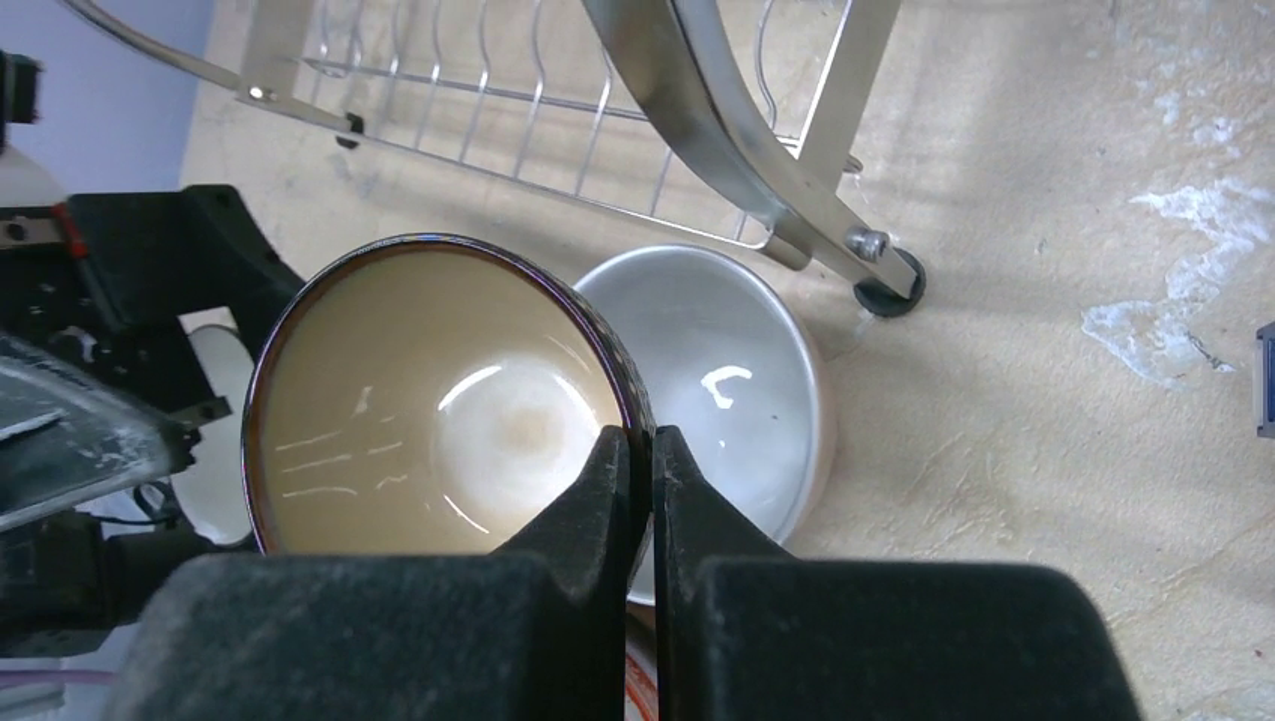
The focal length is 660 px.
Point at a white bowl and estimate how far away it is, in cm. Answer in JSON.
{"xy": [714, 338], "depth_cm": 25.1}
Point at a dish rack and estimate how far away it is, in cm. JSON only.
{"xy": [587, 98], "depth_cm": 32.1}
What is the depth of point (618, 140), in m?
0.31
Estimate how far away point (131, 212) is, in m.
0.25
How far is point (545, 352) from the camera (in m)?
0.17
